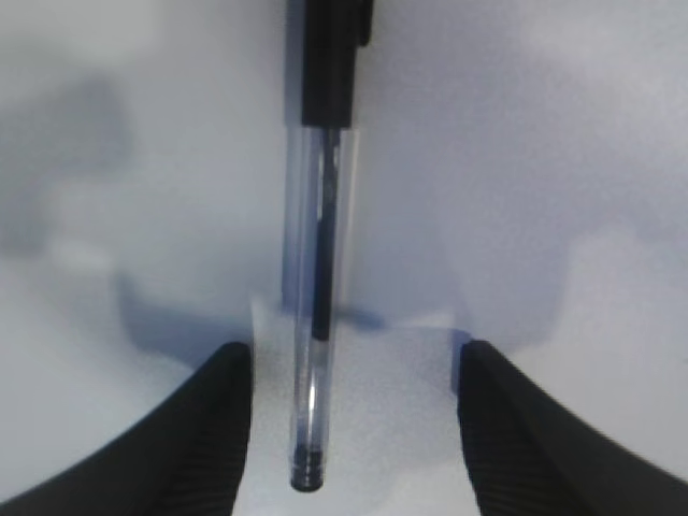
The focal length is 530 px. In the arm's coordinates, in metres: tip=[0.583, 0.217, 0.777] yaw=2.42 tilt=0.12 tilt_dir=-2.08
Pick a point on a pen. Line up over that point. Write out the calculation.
Pen: at (319, 270)
Going straight down, the gripper lands at: (354, 375)
Gap right in the image ~ -0.008 m
Gap up in the image ~ 0.026 m
Image right, in the arm's axes = (cos(yaw), sin(yaw)) = (cos(2.42), sin(2.42)) = (-0.751, 0.661)
Image up, in the arm's axes = (-sin(yaw), cos(yaw)) = (-0.661, -0.751)
Move = gap right * image right + gap up * image up = -0.008 * (-0.751, 0.661) + 0.026 * (-0.661, -0.751) = (-0.011, -0.025) m
Goal = tip + move = (0.583, 0.217) + (-0.011, -0.025) = (0.572, 0.192) m
Length of the move = sqrt((-0.011)**2 + (-0.025)**2) = 0.027 m
Lined up already (within 0.02 m)? 0.027 >= 0.02, so no
